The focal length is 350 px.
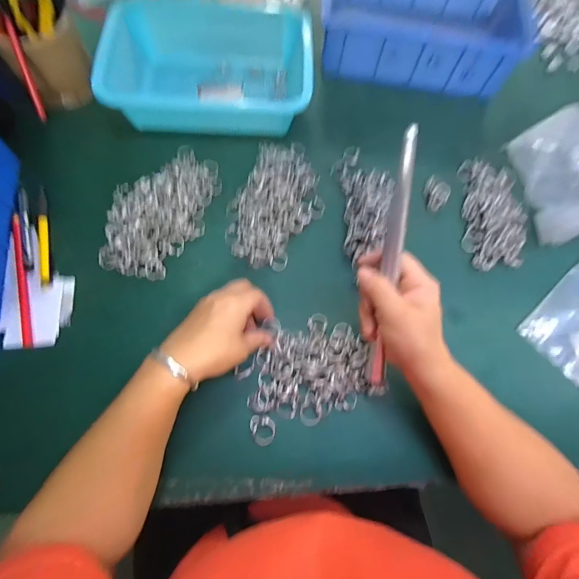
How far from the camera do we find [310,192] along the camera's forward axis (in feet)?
1.51

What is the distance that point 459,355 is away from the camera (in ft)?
1.35

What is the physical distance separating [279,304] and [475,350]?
24.0 centimetres

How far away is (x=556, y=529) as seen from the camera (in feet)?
0.93

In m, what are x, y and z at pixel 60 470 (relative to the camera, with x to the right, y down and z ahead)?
(-0.190, 0.150, 0.292)

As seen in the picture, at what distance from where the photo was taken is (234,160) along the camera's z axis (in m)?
0.48

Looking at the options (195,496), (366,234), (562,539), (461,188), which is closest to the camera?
(562,539)

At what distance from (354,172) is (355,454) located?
35.0 centimetres

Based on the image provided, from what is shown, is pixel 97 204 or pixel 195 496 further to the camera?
pixel 97 204

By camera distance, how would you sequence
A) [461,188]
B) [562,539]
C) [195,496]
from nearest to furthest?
[562,539] → [195,496] → [461,188]

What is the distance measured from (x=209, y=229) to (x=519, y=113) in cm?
48.1

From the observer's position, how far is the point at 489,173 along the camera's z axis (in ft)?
1.53

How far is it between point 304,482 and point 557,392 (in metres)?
0.30

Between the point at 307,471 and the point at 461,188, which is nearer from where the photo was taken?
the point at 307,471

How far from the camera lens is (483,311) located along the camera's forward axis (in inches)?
16.60

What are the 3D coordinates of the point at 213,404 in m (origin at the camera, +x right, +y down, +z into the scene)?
(-0.079, 0.120, 0.367)

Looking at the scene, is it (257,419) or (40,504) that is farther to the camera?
(257,419)

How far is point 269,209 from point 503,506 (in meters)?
0.38

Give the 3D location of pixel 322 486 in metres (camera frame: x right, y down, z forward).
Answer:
(0.033, 0.198, 0.352)

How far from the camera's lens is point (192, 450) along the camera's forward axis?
35.5 centimetres

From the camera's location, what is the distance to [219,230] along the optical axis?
443mm

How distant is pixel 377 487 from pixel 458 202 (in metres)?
0.37

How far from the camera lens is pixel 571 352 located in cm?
40.1
